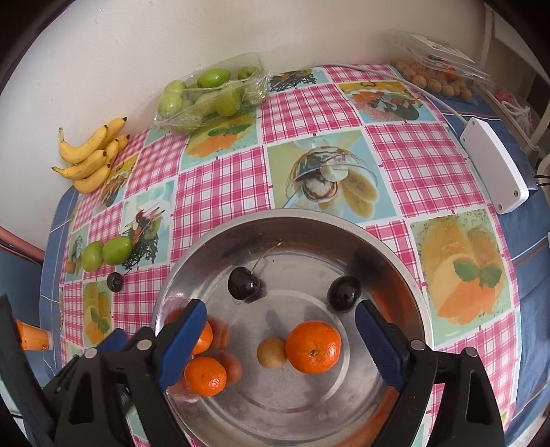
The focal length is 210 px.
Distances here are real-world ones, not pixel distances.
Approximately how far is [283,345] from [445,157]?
10.44 inches

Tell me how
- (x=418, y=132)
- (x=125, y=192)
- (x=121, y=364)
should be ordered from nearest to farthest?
(x=121, y=364) → (x=418, y=132) → (x=125, y=192)

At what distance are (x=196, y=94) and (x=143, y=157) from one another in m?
0.159

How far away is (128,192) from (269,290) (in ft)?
0.948

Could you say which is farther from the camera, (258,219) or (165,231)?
(165,231)

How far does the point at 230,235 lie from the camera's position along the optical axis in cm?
17.4

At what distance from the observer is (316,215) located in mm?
158

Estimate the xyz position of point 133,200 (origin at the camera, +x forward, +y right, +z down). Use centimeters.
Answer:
(27.0, -22.9, -6.6)

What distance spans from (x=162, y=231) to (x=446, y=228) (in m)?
0.315

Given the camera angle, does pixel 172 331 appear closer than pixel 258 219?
Yes

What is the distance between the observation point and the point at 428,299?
14.4 cm

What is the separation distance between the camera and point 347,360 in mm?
146

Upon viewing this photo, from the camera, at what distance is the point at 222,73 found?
0.241 metres

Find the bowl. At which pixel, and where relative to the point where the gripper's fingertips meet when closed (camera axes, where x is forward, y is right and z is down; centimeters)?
[406,271], offset (-0.1, 8.8, -1.6)

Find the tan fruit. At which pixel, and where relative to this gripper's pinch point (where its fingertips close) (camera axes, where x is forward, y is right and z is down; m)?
(271, 352), offset (0.018, -0.007, 0.048)

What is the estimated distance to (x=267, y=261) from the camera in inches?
7.34

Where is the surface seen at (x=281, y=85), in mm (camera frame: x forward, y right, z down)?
(281, 4, -261)

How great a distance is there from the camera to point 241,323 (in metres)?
0.177

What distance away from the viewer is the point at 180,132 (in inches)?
10.52
